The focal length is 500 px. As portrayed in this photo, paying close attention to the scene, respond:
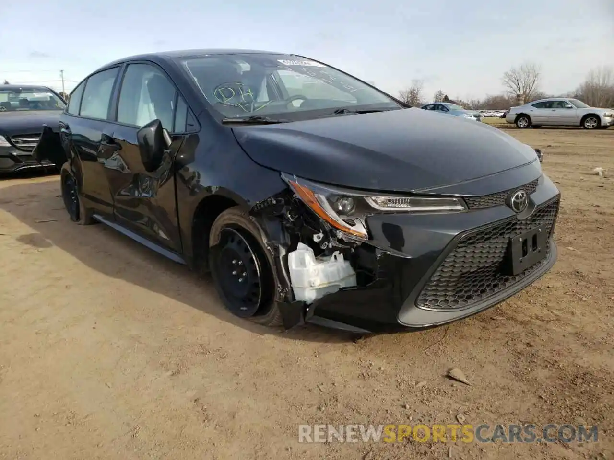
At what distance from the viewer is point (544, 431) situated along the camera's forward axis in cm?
198

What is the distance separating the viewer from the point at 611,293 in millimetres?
3121

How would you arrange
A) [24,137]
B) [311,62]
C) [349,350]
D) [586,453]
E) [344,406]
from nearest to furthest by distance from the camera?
[586,453] < [344,406] < [349,350] < [311,62] < [24,137]

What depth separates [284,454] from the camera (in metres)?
1.94

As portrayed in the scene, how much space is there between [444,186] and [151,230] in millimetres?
2191

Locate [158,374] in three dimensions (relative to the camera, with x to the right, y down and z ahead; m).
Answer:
(-0.74, 0.72, 2.49)

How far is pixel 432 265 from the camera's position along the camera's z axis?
2.26m

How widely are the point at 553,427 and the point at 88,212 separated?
14.3ft

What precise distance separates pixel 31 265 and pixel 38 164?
4578 mm

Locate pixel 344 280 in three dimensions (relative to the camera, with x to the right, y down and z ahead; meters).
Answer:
(0.18, 0.24, 2.39)

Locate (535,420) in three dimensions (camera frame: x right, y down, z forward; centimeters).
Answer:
(93, 77, 204)

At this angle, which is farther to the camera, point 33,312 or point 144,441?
point 33,312

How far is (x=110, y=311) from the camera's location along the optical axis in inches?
126

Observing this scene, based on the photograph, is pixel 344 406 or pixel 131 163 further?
pixel 131 163

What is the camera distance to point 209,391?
7.69 feet

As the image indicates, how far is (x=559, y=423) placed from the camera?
201 centimetres

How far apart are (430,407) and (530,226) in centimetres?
108

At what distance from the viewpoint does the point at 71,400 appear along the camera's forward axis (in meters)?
2.31

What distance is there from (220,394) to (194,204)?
1.19 metres

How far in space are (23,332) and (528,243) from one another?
113 inches

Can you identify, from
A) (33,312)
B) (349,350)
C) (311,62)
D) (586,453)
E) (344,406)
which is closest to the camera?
(586,453)

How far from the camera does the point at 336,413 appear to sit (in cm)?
215

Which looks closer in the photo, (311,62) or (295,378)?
(295,378)
